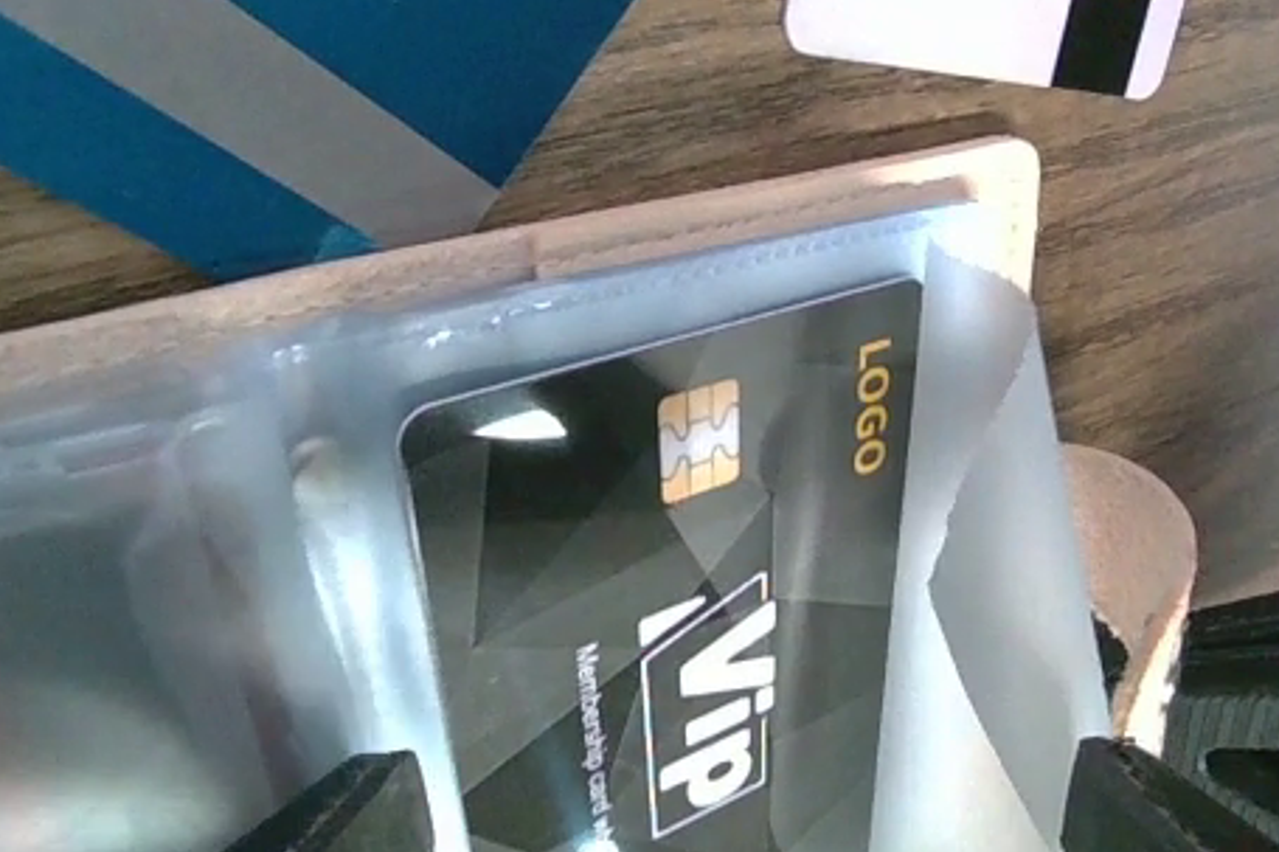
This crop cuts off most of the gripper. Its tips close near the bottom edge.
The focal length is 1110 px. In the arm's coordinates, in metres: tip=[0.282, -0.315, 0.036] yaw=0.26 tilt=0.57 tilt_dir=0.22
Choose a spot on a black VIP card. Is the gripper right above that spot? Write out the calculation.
Black VIP card: pixel (659, 530)
Spot straight below the gripper: (640, 685)
Error right in the image ≈ 0.002 m
Error up in the image ≈ 0.017 m
Image right, in the arm's axes = (cos(yaw), sin(yaw)) = (cos(0.26), sin(0.26)) = (0.966, 0.257)
Image up, in the arm's axes = (-sin(yaw), cos(yaw)) = (-0.257, 0.966)
Move = error right × image right + error up × image up = 0.002 × (0.966, 0.257) + 0.017 × (-0.257, 0.966) = (-0.002, 0.017) m
Target = tip + move = (0.282, -0.315) + (-0.002, 0.017) = (0.280, -0.298) m
Length of the move = √((-0.002)² + 0.017²) = 0.017 m
Lined up (within 0.02 m)? 0.017 < 0.02, so yes
